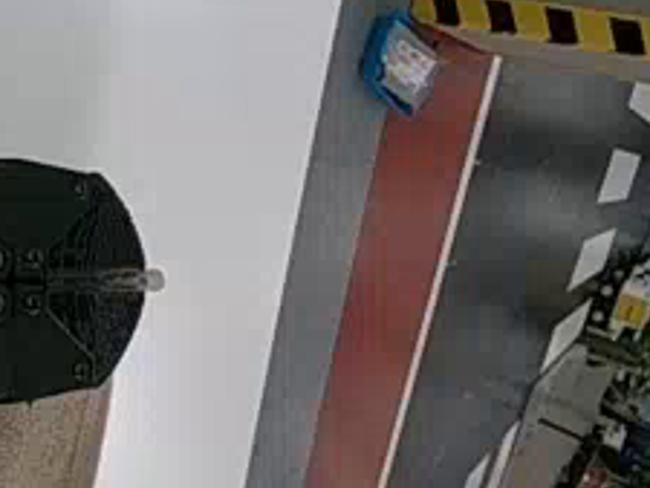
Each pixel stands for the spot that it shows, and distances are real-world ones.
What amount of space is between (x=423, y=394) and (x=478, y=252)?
0.868 m

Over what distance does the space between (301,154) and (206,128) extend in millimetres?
95

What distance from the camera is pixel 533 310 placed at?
5.309 metres

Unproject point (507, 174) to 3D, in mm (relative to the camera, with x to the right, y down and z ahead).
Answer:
(1032, -391, 3526)

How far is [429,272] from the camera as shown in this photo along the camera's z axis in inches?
118.37

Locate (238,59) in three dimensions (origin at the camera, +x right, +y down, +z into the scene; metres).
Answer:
(-0.052, -0.112, 0.389)

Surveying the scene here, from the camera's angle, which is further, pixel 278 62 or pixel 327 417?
pixel 327 417

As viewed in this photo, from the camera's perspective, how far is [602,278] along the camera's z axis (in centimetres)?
833.8

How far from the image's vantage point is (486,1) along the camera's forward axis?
75.47 inches

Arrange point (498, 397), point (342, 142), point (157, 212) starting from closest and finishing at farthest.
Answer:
1. point (157, 212)
2. point (342, 142)
3. point (498, 397)

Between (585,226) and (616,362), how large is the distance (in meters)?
2.919

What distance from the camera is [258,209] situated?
446 millimetres

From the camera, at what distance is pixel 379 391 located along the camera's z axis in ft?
9.724

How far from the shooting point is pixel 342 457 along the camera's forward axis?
2.831 m

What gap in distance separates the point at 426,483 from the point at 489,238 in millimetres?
1792

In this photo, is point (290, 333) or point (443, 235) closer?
point (290, 333)

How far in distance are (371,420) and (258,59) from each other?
2770mm

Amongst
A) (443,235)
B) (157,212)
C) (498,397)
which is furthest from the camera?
(498,397)

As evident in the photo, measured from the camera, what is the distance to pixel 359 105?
203.3 cm

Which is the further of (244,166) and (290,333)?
(290,333)

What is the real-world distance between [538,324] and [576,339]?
2.758 m

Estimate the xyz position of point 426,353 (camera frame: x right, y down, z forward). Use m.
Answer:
(0.553, 0.599, 3.364)

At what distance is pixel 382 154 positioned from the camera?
226.3 cm
